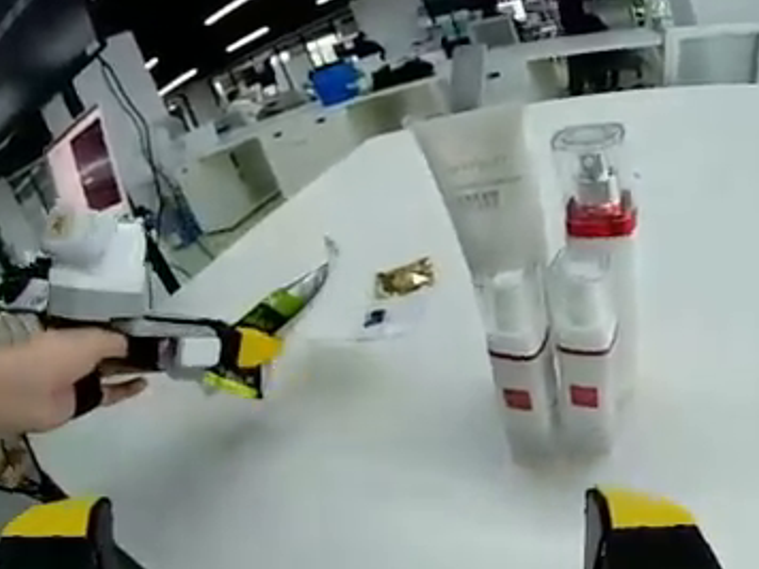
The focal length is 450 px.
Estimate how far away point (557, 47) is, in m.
2.16
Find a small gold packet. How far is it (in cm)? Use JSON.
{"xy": [399, 280], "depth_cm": 49.1}
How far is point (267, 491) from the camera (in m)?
0.30
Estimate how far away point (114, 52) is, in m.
3.88
